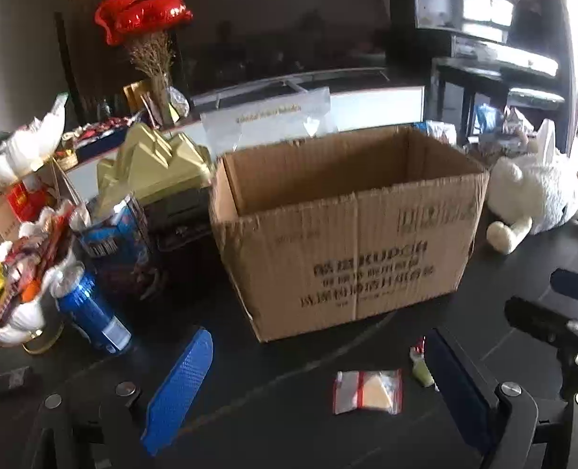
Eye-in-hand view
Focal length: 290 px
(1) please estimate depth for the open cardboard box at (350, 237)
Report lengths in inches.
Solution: approx. 8.5 inches
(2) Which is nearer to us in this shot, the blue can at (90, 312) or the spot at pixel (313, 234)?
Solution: the spot at pixel (313, 234)
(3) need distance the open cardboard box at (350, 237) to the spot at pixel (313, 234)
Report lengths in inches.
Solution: approx. 1.2 inches
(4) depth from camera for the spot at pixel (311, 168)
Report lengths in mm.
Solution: approx. 332 millimeters
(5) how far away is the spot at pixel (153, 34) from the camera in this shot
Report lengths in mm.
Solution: approx. 1040 millimeters
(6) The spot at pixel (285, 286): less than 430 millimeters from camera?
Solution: yes
